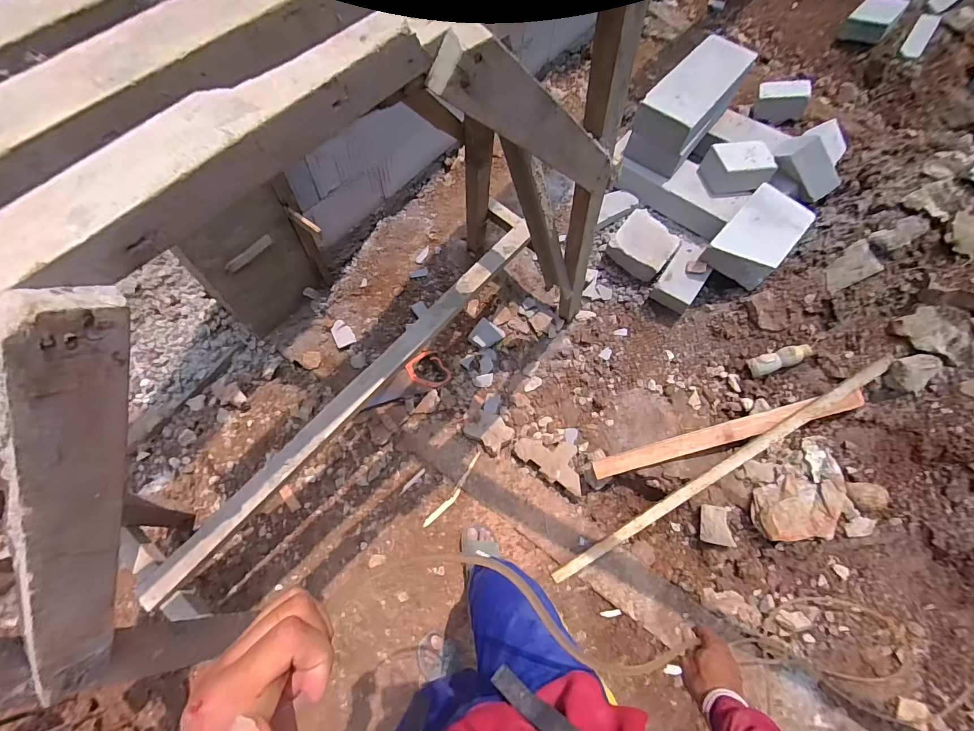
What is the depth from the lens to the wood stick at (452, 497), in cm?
138.6
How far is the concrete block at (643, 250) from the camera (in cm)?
146.4
